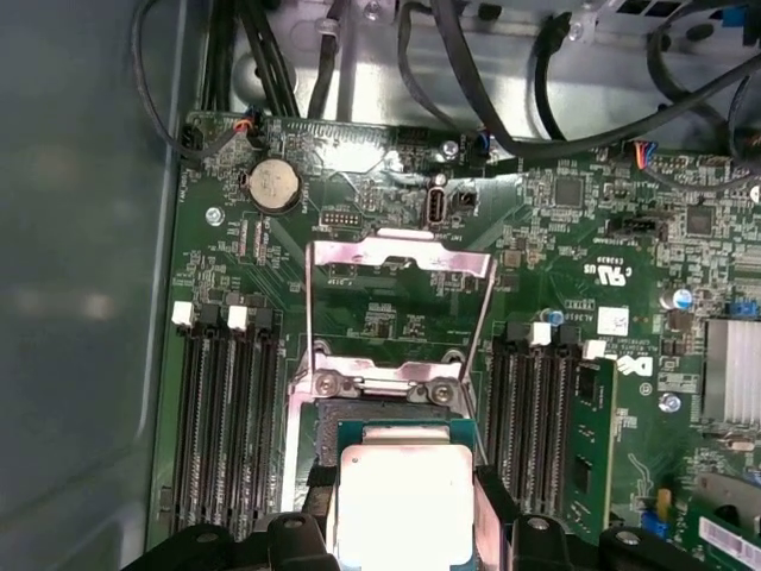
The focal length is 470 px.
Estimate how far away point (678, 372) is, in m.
0.197
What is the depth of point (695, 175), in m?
0.202
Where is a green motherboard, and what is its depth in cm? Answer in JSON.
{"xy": [545, 300], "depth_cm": 19.7}
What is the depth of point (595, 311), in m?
0.197
